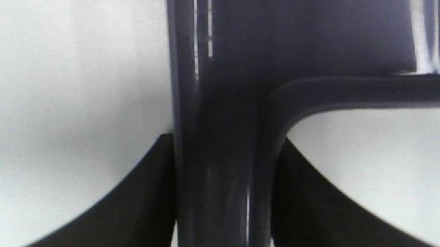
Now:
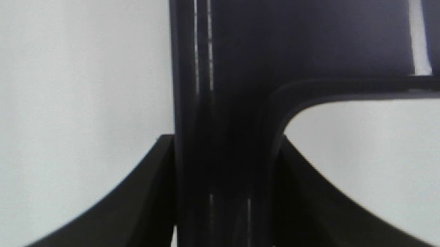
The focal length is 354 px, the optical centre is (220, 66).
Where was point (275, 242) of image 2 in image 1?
on the gripper
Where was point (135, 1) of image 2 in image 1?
out of view
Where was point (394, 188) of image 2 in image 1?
out of view
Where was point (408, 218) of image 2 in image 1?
out of view
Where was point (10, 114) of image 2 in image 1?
out of view
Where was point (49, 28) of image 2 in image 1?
out of view
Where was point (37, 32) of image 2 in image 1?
out of view
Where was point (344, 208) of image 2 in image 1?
on the gripper
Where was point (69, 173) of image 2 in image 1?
out of view
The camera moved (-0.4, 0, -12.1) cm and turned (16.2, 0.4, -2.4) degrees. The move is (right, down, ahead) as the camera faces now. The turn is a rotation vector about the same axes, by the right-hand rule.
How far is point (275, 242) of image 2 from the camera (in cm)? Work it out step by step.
Same point in image 1: it moves with the camera, so can't triangulate
Estimated depth ≈ 11.0 cm
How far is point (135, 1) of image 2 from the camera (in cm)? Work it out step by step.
Same point in image 1: out of view, so can't triangulate
Estimated depth ≈ 23.4 cm
